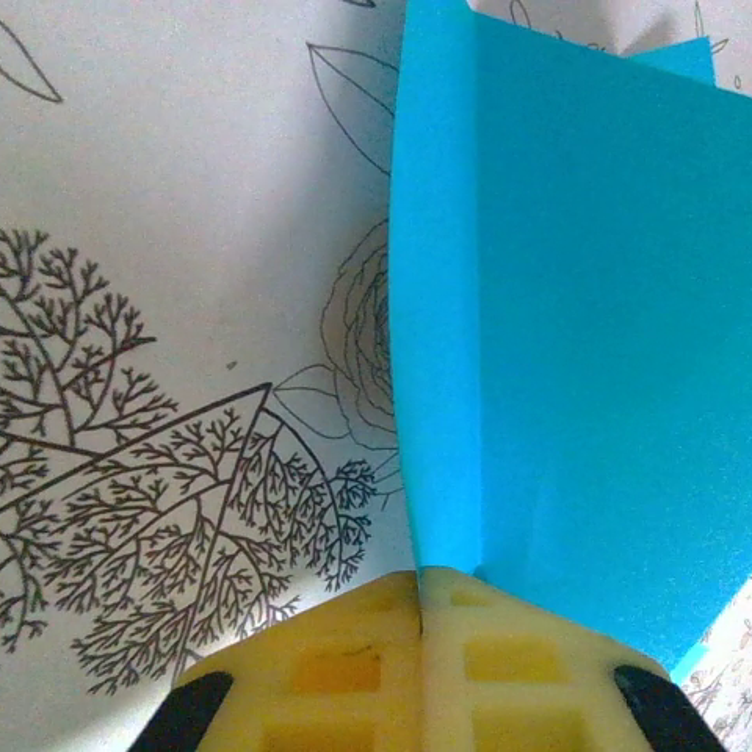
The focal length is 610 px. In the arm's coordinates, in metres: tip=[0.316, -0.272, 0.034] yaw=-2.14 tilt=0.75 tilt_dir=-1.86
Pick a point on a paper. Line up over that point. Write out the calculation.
Paper: at (668, 343)
Spot straight below the gripper: (357, 557)
Error right in the picture ≈ 0.038 m
Error up in the picture ≈ 0.036 m
Picture right, in the arm's axes = (cos(yaw), sin(yaw)) = (cos(-2.14), sin(-2.14)) = (-0.539, -0.842)
Picture up, in the arm's axes = (-sin(yaw), cos(yaw)) = (0.842, -0.539)
Move = error right * picture right + error up * picture up = 0.038 * (-0.539, -0.842) + 0.036 * (0.842, -0.539) = (0.010, -0.051) m
New position = tip + move = (0.316, -0.272) + (0.010, -0.051) = (0.326, -0.323) m
Length of the move = sqrt(0.010^2 + (-0.051)^2) = 0.052 m
Already lined up (within 0.02 m)? 0.052 >= 0.02, so no
